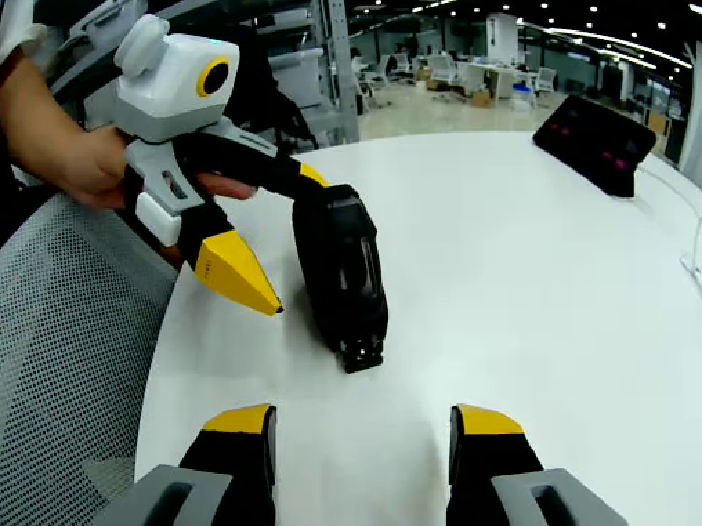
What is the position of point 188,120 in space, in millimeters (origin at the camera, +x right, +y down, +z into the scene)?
(-102, -88, 147)

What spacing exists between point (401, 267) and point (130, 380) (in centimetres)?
26.4

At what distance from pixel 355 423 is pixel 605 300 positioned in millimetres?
218

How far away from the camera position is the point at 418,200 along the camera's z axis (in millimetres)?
315

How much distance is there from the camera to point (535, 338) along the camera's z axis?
16.6 centimetres

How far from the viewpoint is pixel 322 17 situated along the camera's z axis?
3.751 feet

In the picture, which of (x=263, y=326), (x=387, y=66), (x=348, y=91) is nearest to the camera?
(x=263, y=326)

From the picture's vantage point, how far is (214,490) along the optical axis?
5.0 cm

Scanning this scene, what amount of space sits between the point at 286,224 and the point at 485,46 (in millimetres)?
6042

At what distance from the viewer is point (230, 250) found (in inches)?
5.16

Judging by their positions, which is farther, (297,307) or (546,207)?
(546,207)

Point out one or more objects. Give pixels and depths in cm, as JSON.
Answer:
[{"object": "tape measure", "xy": [343, 264], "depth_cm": 16.6}]

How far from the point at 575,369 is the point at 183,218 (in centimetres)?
25.0

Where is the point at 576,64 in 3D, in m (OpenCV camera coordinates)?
(4.012, -3.611, 3.109)

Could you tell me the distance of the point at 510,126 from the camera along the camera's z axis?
2.514 metres

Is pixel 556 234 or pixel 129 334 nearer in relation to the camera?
pixel 129 334

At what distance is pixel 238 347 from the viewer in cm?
19.7

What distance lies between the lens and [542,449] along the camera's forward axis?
0.112 meters
